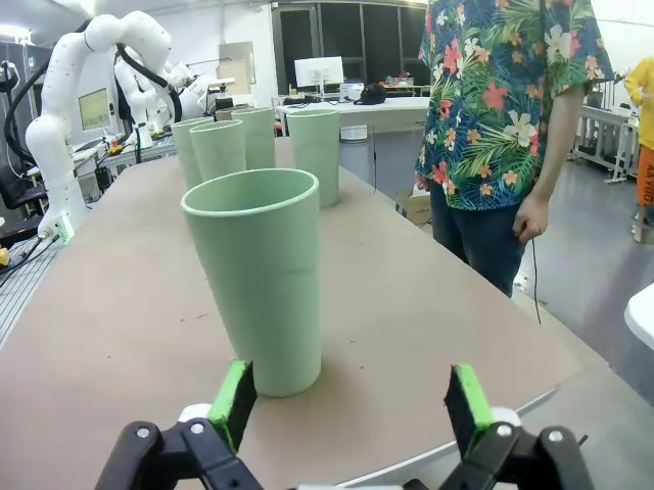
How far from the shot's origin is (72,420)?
24.7 centimetres

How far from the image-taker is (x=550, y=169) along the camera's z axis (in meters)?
0.665

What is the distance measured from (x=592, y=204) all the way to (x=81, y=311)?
150.12 inches

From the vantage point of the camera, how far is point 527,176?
69.9 centimetres

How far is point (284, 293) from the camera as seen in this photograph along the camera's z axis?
0.742ft

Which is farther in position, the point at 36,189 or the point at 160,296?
the point at 36,189

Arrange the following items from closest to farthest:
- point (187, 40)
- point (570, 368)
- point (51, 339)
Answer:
point (570, 368) < point (51, 339) < point (187, 40)

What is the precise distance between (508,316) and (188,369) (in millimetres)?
313

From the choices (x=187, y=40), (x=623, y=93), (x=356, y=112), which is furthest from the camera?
(x=187, y=40)

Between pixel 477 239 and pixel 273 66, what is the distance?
605.0cm

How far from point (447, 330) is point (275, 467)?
19.9 centimetres

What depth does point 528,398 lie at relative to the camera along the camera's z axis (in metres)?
0.244

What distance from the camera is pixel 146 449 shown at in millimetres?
76

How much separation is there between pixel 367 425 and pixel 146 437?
0.648 ft

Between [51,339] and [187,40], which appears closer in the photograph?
[51,339]

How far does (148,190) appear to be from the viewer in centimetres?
83.8

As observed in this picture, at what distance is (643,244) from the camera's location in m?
2.135

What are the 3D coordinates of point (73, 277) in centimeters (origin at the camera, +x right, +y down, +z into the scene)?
(-39.5, 2.9, 47.4)

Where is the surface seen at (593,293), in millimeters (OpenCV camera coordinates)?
(1552, 203, 1727)

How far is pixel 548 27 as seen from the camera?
0.503 meters

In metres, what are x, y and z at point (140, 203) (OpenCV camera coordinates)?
(-0.423, -0.125, 0.753)

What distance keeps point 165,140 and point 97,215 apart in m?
2.155

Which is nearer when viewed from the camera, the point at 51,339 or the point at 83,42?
the point at 51,339
